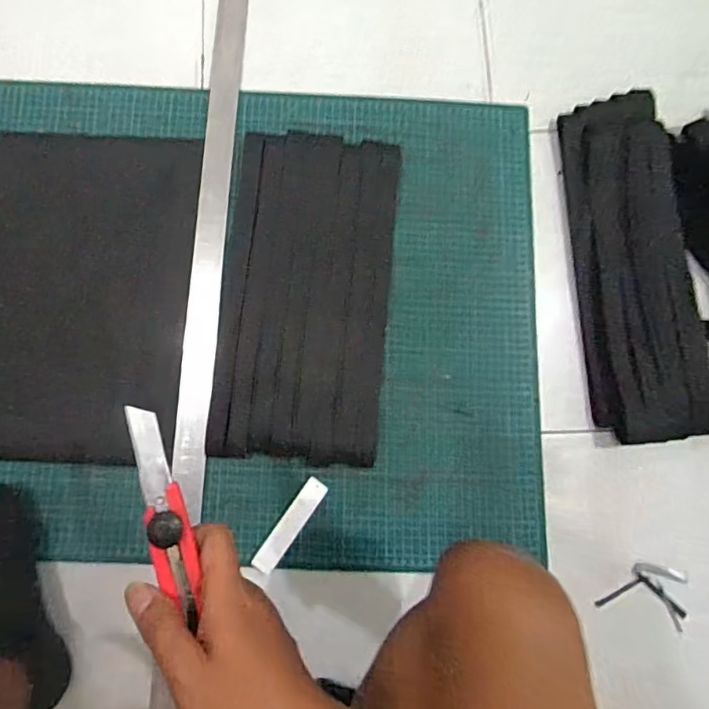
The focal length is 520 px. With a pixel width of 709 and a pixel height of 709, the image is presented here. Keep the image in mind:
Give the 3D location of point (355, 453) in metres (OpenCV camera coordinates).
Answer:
(-0.003, 0.112, 0.644)

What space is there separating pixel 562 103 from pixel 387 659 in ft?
2.243

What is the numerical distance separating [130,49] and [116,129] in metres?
0.128

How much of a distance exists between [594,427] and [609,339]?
10.7 cm

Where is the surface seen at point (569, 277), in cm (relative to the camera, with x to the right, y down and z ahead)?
(26.9, -10.4, 68.5)

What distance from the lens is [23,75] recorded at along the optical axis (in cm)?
64.1

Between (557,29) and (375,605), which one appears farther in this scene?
(557,29)

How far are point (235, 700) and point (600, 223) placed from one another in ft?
2.070

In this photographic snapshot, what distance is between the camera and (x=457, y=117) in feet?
2.254

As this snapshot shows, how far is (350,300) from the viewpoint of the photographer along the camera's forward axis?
2.085ft

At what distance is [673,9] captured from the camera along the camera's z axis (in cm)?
72.5

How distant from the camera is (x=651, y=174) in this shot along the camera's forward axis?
2.186ft

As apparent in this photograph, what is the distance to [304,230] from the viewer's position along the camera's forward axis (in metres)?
0.634

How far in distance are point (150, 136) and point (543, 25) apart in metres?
0.569

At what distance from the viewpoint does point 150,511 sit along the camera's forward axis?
337mm

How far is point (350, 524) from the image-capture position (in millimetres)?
641

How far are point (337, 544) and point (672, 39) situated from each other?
809 millimetres

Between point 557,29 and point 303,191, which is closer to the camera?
point 303,191

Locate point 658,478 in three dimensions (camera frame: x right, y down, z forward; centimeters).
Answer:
(36.7, 14.3, 70.1)

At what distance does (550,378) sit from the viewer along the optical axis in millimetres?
685
